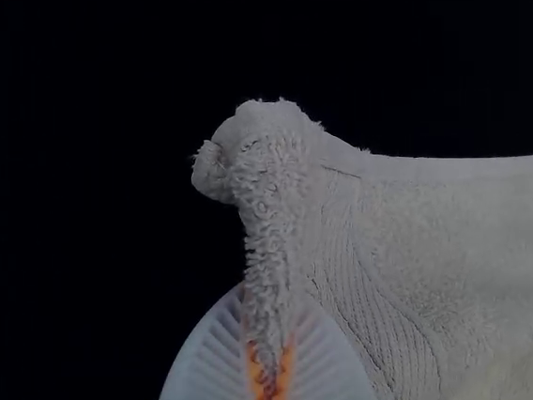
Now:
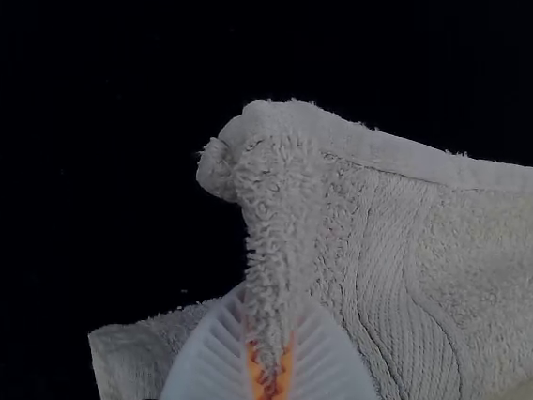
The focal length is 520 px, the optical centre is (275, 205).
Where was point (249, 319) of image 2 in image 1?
moved
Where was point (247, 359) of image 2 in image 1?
moved
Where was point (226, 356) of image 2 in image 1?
moved
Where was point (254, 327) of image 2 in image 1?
moved
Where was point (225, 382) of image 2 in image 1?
moved
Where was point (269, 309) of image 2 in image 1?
moved
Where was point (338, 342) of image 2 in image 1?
moved
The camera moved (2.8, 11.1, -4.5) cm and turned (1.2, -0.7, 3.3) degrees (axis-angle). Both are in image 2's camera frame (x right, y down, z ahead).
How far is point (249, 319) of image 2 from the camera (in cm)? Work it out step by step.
In image 1: it moved, so can't triangulate
Estimated depth ≈ 11.1 cm
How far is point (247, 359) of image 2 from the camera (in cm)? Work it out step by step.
In image 1: it moved, so can't triangulate
Estimated depth ≈ 10.4 cm
